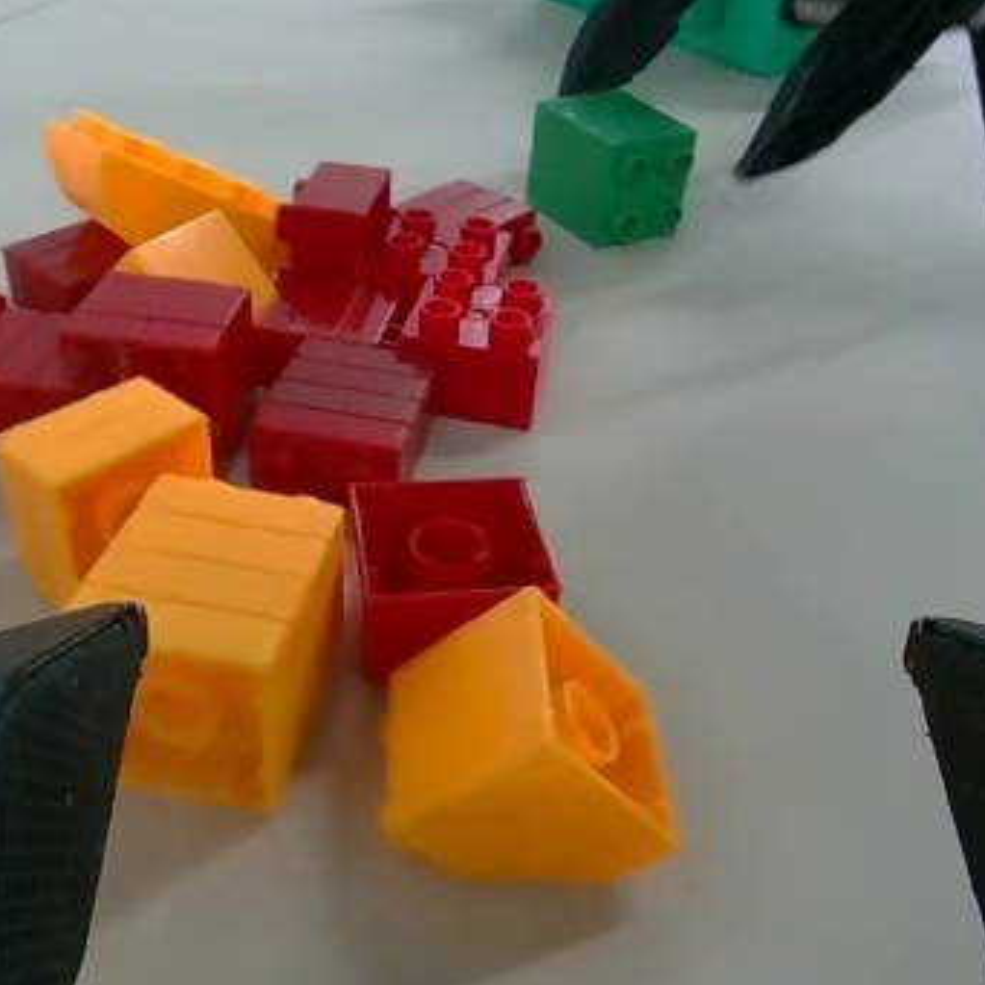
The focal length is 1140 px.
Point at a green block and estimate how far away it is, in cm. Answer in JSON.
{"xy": [610, 163], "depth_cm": 30.8}
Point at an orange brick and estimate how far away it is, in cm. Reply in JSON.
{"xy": [527, 778], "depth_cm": 14.3}
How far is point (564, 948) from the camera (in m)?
0.145
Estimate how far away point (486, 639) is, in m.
0.159
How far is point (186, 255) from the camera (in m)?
0.249
